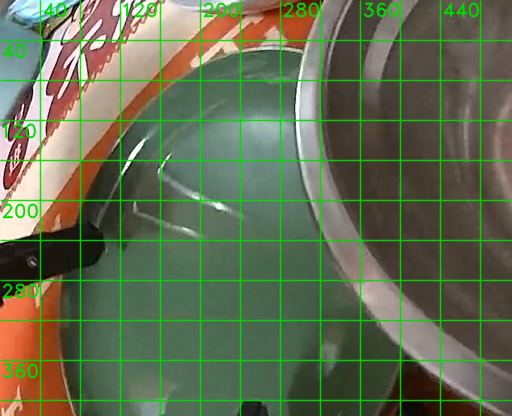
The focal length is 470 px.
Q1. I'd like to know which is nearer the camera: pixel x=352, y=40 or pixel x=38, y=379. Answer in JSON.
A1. {"estimate": "pixel x=352, y=40"}

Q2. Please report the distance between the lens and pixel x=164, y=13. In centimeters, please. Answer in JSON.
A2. {"estimate_cm": 28.2}

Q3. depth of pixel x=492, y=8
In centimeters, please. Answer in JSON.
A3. {"estimate_cm": 11.3}

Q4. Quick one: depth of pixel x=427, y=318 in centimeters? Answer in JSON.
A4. {"estimate_cm": 7.3}

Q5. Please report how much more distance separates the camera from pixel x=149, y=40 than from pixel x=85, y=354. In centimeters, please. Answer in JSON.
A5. {"estimate_cm": 8.7}

